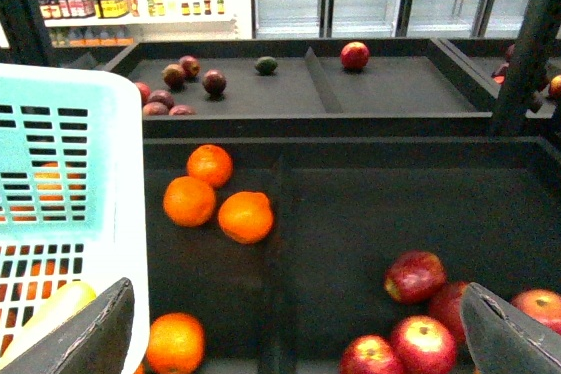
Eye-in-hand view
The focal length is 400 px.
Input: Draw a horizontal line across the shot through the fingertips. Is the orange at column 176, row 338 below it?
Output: Yes.
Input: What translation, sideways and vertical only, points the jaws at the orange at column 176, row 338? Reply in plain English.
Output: The alignment correction needed for the orange at column 176, row 338 in the tool frame is 11.5 cm left and 31.1 cm down.
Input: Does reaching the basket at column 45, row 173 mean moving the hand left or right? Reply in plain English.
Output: Relative to the gripper, the basket is on the left.
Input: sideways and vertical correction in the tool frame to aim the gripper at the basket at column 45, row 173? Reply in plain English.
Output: The in-plane displacement from the gripper axis to the basket at column 45, row 173 amounts to 23.2 cm left and 10.4 cm down.
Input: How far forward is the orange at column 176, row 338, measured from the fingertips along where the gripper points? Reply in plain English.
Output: Looking down the gripper's axis, the fingertips are behind the orange at column 176, row 338 by 26.0 cm.
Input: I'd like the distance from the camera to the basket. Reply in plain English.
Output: In this image, the depth of the basket is roughly 40.4 cm.
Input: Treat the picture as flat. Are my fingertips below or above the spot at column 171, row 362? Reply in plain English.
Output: In the picture, the fingertips are above the spot at column 171, row 362.
